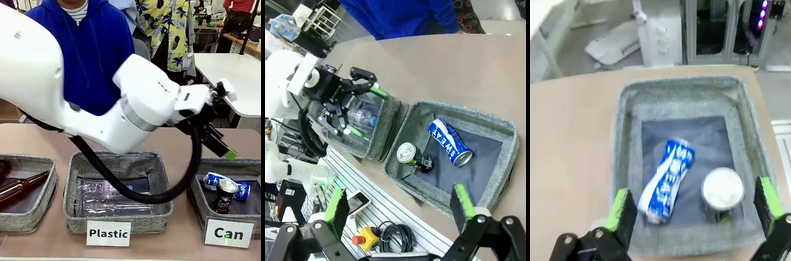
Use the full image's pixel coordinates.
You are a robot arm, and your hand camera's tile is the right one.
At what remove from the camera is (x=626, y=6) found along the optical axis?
2.416 m

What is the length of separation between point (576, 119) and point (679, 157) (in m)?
0.255

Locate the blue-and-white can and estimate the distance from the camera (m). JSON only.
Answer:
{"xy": [668, 180], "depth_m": 0.317}

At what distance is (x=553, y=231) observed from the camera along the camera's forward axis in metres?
0.338

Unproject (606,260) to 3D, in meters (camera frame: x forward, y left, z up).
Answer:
(0.082, 0.024, -0.055)

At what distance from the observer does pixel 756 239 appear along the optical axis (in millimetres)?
233

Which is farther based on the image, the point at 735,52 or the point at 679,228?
the point at 735,52

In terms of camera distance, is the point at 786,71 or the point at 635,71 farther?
the point at 786,71

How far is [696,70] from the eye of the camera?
1.653 feet

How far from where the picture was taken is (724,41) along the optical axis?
147.0cm

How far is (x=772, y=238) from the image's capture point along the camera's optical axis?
0.255 ft

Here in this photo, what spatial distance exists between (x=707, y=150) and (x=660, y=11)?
1362 mm

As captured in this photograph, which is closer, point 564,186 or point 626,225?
point 626,225

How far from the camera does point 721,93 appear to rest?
16.21 inches

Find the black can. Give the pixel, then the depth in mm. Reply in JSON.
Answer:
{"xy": [722, 190], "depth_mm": 245}

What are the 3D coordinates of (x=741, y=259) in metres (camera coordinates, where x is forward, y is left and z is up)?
(0.290, -0.122, -0.204)

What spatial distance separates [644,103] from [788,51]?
6.636 ft

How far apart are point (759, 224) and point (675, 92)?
0.902ft

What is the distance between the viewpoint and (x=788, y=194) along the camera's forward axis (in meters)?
0.336
